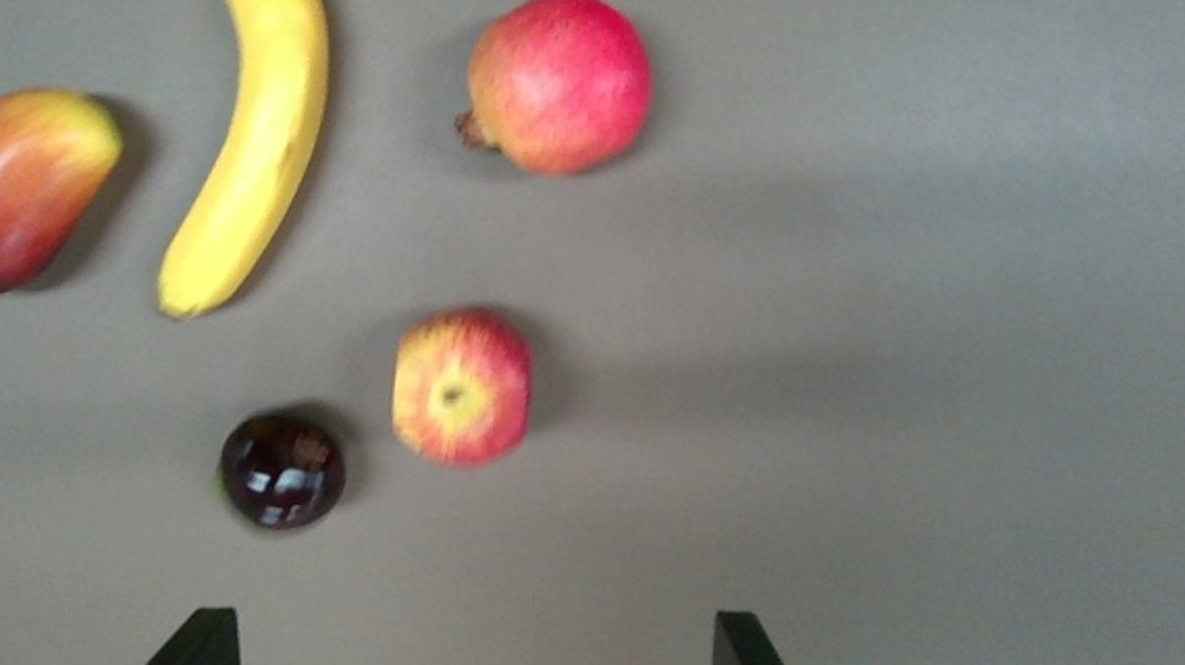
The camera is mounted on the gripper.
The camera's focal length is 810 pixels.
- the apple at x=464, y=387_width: 6.1 centimetres
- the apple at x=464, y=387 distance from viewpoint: 35.5 centimetres
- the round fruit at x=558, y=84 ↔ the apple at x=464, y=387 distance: 13.3 centimetres
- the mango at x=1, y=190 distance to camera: 35.1 centimetres
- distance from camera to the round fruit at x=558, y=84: 32.2 centimetres
